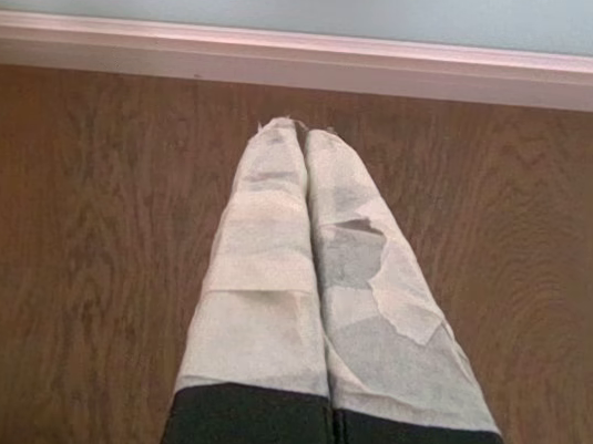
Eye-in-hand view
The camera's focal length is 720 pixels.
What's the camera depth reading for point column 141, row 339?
724 mm

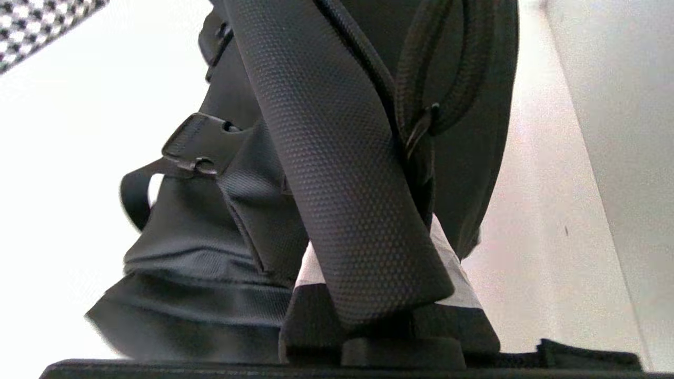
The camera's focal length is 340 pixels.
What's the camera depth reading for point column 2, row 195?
300 mm

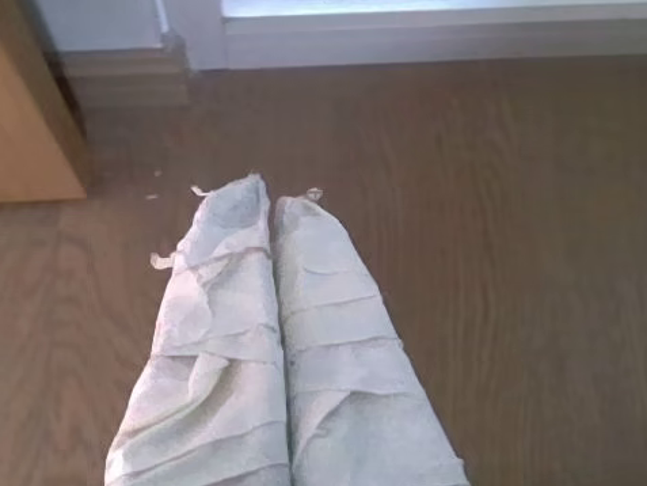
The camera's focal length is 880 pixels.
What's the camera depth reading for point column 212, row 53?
789 mm

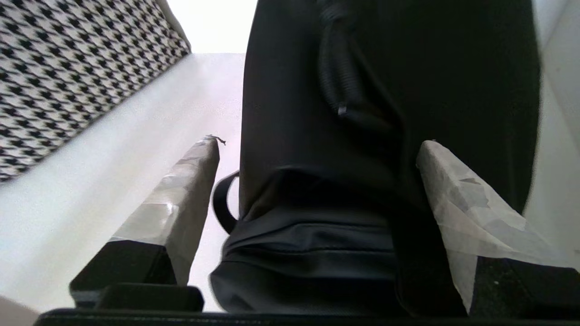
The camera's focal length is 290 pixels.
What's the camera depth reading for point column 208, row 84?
502 mm

